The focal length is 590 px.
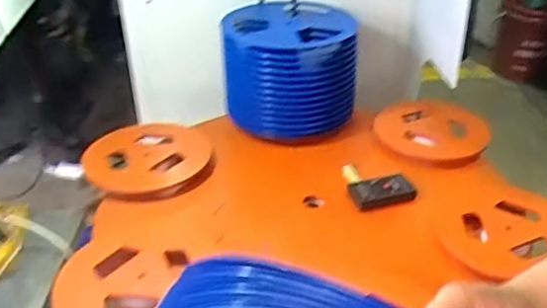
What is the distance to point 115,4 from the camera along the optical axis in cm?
198.7

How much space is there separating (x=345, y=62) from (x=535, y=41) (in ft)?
5.63

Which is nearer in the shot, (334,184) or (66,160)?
(334,184)

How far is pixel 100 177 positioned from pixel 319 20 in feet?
2.05

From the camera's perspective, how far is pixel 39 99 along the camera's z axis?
2463mm

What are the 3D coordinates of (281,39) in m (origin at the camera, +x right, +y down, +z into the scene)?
(0.018, -0.253, 1.310)

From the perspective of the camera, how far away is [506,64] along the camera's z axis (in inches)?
105.85

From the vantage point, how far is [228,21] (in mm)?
1404

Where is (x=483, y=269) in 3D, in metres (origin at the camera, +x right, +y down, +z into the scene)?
(0.382, 0.210, 1.058)

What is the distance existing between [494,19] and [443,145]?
1589 mm

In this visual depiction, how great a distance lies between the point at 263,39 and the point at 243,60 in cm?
7.0

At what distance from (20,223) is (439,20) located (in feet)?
3.20

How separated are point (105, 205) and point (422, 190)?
2.130 ft

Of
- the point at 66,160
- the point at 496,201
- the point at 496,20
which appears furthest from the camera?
the point at 496,20

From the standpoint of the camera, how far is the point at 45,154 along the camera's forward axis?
7.619 feet

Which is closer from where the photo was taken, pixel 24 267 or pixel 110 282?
pixel 110 282

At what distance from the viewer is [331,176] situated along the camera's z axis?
130.0 cm

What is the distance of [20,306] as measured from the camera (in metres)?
1.14

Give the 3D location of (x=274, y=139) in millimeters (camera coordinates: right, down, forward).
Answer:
(3, -33, 1379)

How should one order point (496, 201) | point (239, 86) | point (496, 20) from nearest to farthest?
1. point (496, 201)
2. point (239, 86)
3. point (496, 20)

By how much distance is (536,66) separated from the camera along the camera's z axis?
2681mm

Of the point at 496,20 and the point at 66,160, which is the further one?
the point at 496,20

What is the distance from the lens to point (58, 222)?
1296 mm
